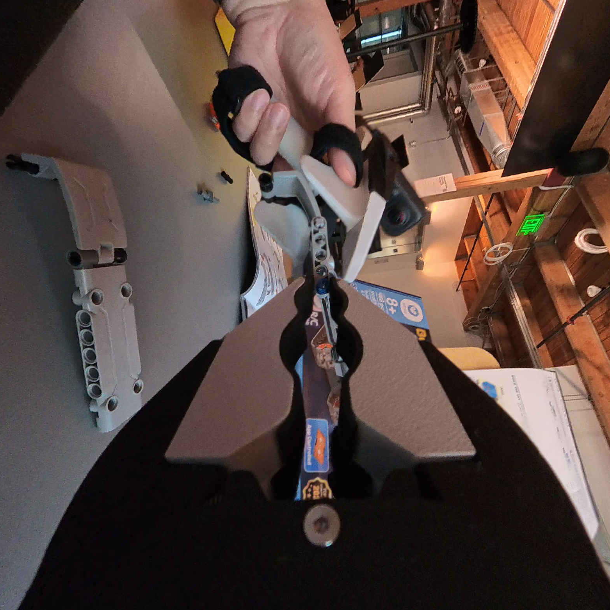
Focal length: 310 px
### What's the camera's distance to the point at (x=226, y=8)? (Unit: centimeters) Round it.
21 centimeters or so.

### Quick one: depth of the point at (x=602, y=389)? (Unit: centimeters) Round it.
Depth: 338 centimeters.

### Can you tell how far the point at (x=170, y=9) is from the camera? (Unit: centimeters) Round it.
About 26 centimeters.

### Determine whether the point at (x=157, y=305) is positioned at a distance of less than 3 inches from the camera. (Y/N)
N.

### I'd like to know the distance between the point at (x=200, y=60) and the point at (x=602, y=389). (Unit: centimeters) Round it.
Approximately 484 centimeters.

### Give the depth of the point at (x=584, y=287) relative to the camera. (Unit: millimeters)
Roughly 3757 millimeters from the viewpoint.

